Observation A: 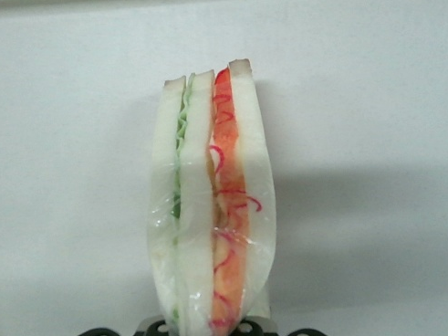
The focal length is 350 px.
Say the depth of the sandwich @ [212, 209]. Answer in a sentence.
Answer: The distance between the lens and the sandwich @ [212, 209] is 13.2 cm.
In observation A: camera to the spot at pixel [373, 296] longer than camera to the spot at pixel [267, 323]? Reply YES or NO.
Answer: YES
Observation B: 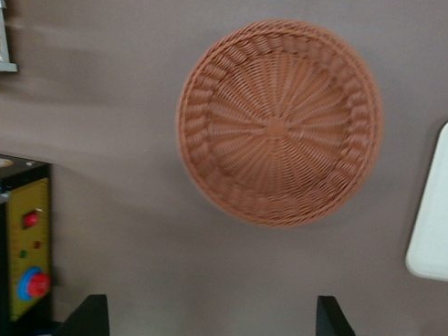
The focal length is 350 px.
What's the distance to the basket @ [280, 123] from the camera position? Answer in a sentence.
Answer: The estimated depth of the basket @ [280, 123] from the camera is 54.2 cm.
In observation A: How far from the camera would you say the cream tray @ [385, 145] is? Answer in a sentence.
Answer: Along the camera's viewing axis, the cream tray @ [385, 145] is 22.3 cm out.
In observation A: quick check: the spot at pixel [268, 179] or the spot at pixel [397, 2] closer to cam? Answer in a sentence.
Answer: The nearer to the camera, of the spot at pixel [268, 179] and the spot at pixel [397, 2], is the spot at pixel [268, 179].
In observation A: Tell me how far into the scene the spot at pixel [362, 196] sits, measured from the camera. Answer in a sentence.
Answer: Along the camera's viewing axis, the spot at pixel [362, 196] is 22.8 cm out.
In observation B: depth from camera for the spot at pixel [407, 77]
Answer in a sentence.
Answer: The camera sees the spot at pixel [407, 77] at a depth of 51.0 cm.
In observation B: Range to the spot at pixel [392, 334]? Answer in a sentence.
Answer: The spot at pixel [392, 334] has a depth from the camera of 60.1 cm.
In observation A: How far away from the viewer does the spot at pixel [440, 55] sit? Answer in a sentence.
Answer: The distance from the camera to the spot at pixel [440, 55] is 21.4 cm.
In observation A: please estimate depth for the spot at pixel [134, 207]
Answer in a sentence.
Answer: Looking through the camera, the spot at pixel [134, 207] is about 23.5 cm away.
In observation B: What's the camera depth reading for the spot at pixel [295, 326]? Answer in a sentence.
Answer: The spot at pixel [295, 326] sits 62.9 cm from the camera.
